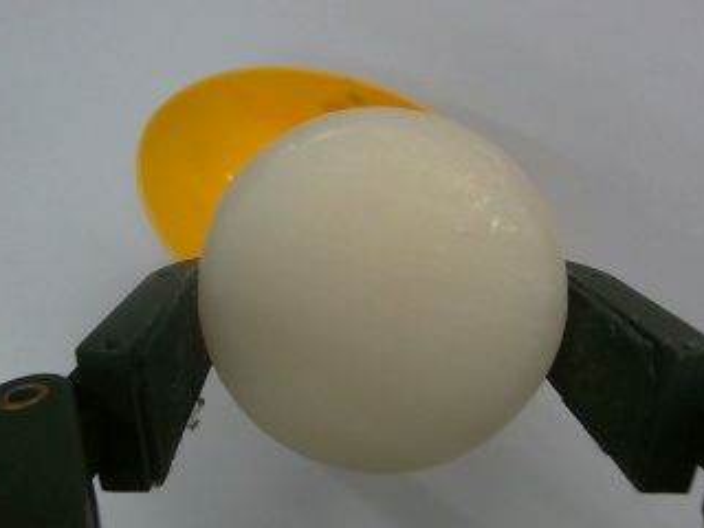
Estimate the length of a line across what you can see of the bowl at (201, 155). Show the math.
Physical size ≈ 7.0 cm
Edge pixels: (144, 202), (340, 75)
Size in pixels = √((340 − 144)² + (202 − 75)²) = 234 px
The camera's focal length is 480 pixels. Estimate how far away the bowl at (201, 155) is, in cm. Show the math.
Depth = focal length × physical size / size in pixels = 480 × 7.0 / 234 = 14.4 cm
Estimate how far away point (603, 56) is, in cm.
18.3
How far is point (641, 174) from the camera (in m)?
0.173
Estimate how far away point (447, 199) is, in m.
0.078
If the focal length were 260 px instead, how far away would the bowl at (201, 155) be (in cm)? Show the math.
Depth = focal length × physical size / size in pixels = 260 × 7.0 / 234 = 7.8 cm
